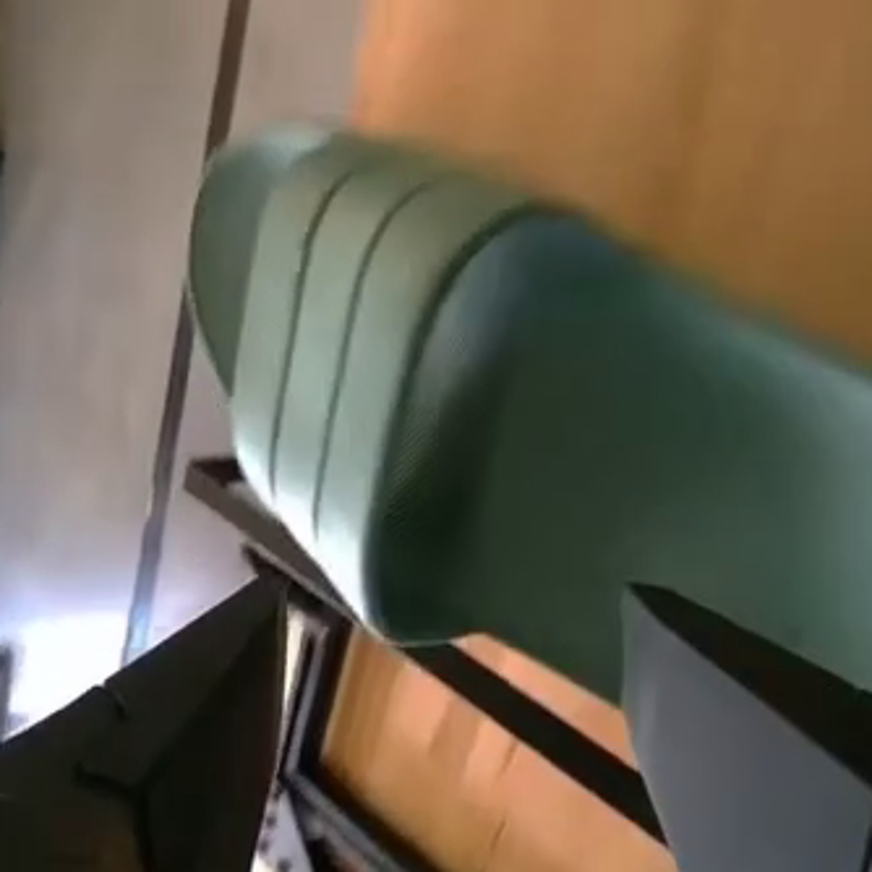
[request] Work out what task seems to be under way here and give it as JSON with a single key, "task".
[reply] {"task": "picking up or moving a slide sandal with the gripper"}
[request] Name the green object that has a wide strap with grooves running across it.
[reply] It is a slide sandal.
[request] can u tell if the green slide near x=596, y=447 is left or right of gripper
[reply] right
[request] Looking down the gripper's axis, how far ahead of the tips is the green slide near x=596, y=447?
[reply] 80 millimetres
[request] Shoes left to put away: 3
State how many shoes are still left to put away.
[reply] There are 3 shoes left to put away.
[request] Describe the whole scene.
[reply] A green slide sandal with a grooved strap fills much of the view, close to the dark jaws of a gripper. Behind it are a warm wood-toned surface, dark frame-like bars and a pale greyish surface with a dark line across it. The picture is tilted and somewhat blurry, with a bright patch of light at the lower left.
